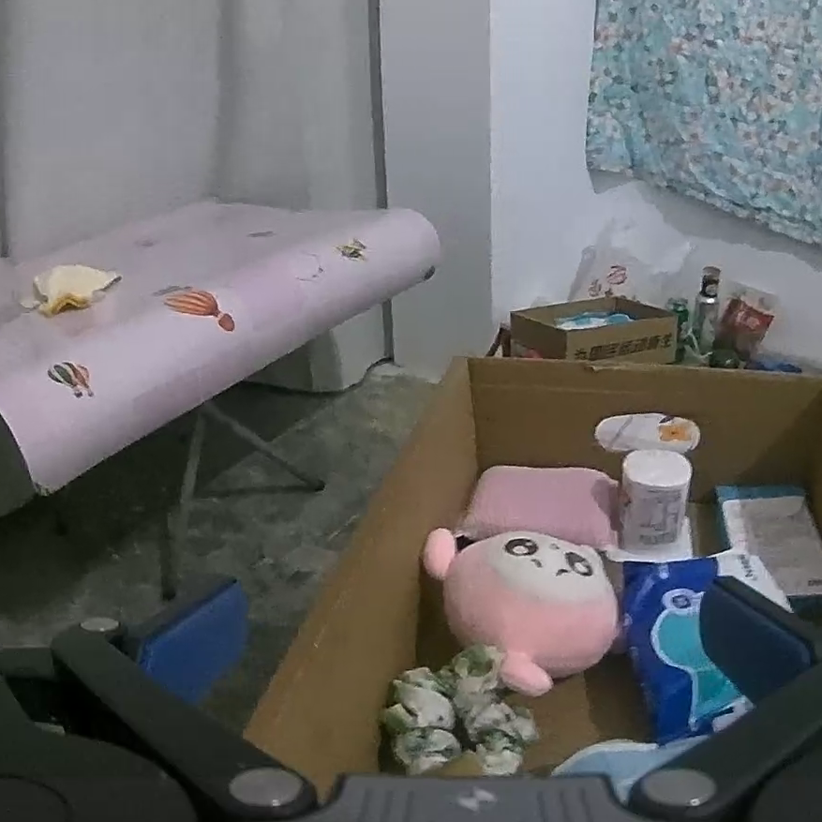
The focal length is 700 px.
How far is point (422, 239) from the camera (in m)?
1.12
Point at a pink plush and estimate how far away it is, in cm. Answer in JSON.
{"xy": [527, 594], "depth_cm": 34.9}
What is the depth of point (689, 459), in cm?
51.2
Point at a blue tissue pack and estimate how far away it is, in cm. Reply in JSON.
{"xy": [689, 696], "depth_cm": 31.9}
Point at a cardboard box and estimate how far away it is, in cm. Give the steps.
Pixel: (647, 341)
Endpoints: (510, 325), (676, 331)
Size in pixels = √((676 - 510)² + (331 - 325)²) = 166 px
Real size ≈ 36.9 cm
Depth = focal length × real size / size in pixels = 700 × 36.9 / 166 = 155.6 cm
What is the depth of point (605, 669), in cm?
37.7
